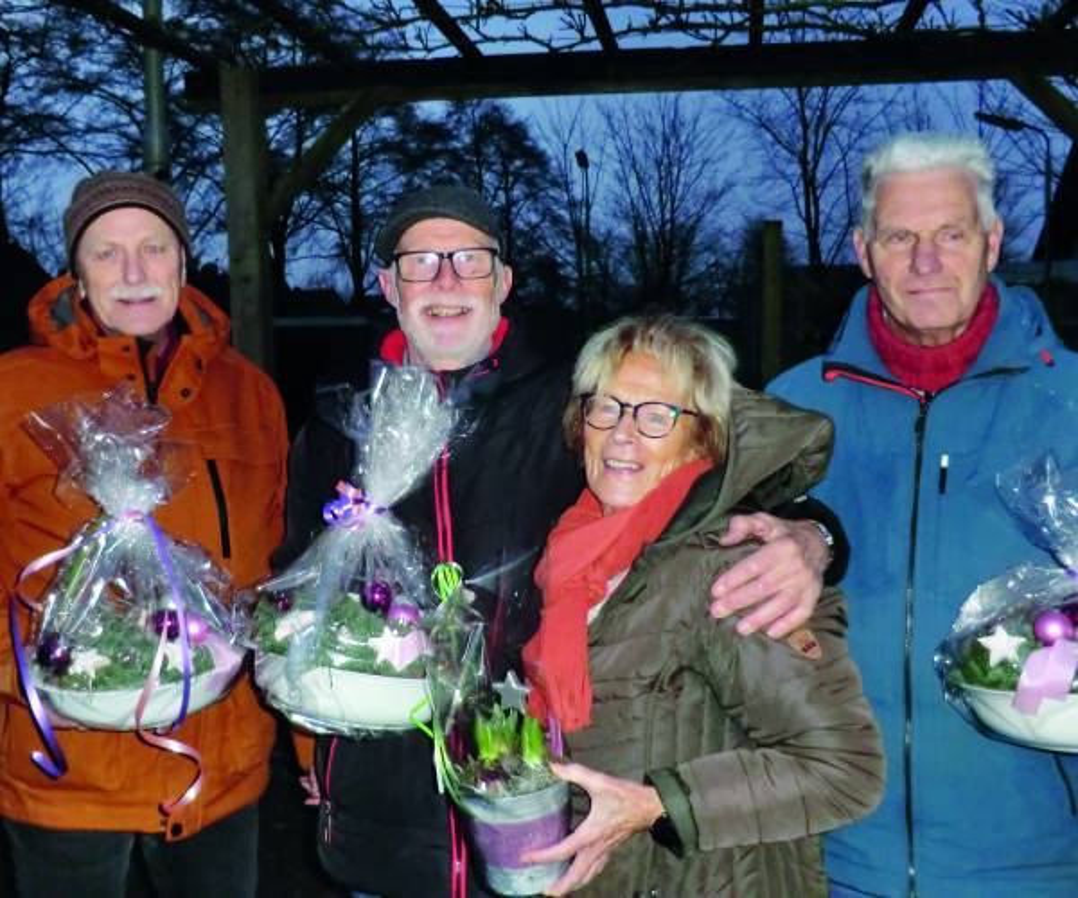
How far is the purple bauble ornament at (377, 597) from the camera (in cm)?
222.3
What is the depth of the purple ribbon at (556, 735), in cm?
198.4
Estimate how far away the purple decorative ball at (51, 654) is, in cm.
229.5
